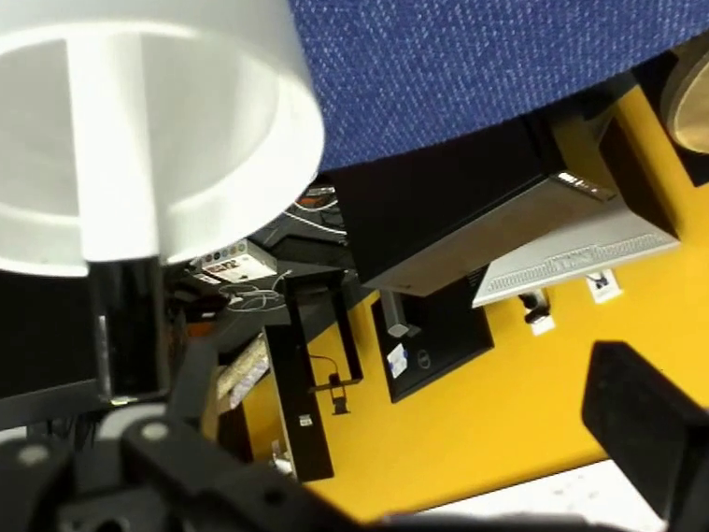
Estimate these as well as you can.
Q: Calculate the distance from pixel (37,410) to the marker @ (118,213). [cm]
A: 154.1
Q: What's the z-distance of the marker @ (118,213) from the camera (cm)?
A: 15.2
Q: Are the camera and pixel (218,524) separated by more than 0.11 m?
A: no
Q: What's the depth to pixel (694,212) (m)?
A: 1.702
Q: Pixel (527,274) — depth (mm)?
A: 1606
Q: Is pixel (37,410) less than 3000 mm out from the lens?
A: yes
